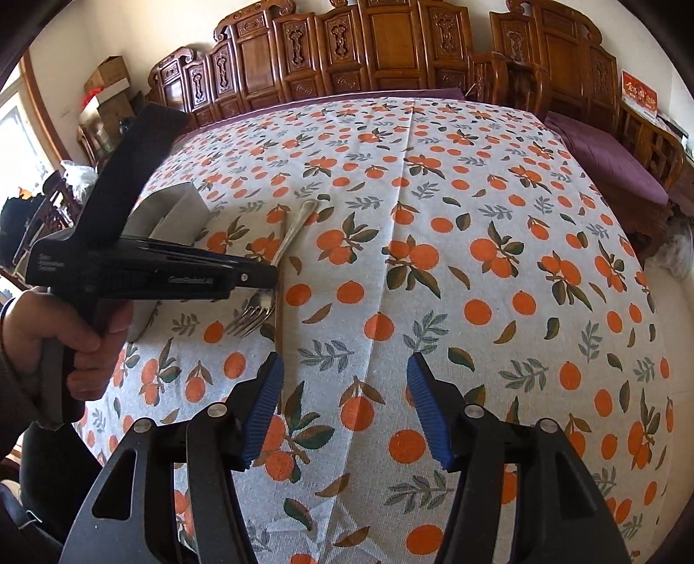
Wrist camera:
closest to lens, the spot at [518, 173] or the spot at [164, 333]	spot at [164, 333]
sensor-to-spot at [406, 419] distance (cm)	14.3
lens-to-spot at [225, 289] distance (cm)	12.9
the spot at [185, 354] observed depth (cm)	19.5
camera distance the spot at [329, 95] minus the spot at [513, 362] (cm)	87.9
